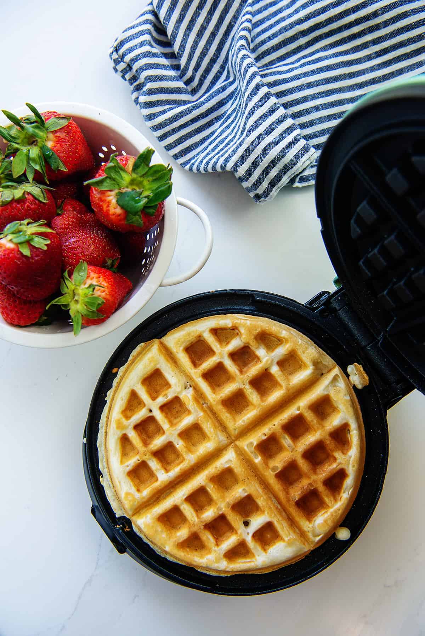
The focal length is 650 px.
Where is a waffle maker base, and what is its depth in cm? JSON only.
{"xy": [327, 341], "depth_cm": 47.4}
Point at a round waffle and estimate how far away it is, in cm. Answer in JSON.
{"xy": [231, 444], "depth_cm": 46.8}
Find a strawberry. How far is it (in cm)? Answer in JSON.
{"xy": [130, 192], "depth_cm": 39.8}
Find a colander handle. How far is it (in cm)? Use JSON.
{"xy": [206, 247], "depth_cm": 45.3}
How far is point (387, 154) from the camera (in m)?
0.36
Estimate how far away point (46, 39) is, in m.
0.54
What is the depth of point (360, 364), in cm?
46.5
